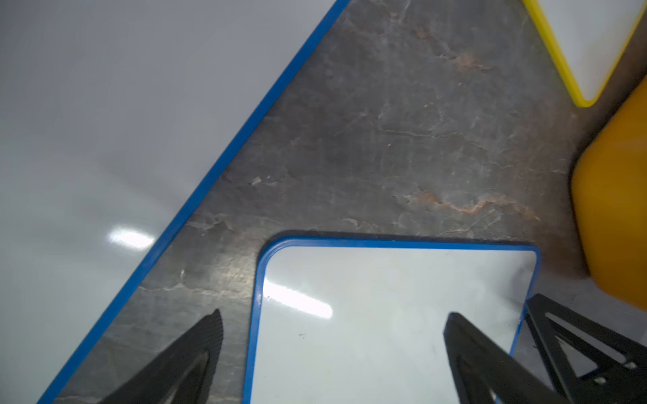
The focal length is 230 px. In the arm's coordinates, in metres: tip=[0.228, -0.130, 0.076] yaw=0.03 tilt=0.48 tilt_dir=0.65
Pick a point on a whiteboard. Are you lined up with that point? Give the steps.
Whiteboard: at (353, 302)
Where the gripper would land: (290, 263)
Error right in the image ≈ 0.048 m
Error up in the image ≈ -0.038 m
Image right, in the arm's axes = (cos(yaw), sin(yaw)) = (cos(0.03), sin(0.03)) = (1.000, 0.030)
Image up, in the arm's axes = (-sin(yaw), cos(yaw)) = (-0.030, 1.000)
Move = error right × image right + error up × image up = 0.048 × (1.000, 0.030) + (-0.038) × (-0.030, 1.000) = (0.049, -0.037) m
New position = tip + move = (0.228, -0.130) + (0.049, -0.037) = (0.277, -0.167) m
Length of the move = √(0.049² + (-0.037)²) = 0.061 m
Lined up (within 0.02 m)? 0.061 ≥ 0.02, so no
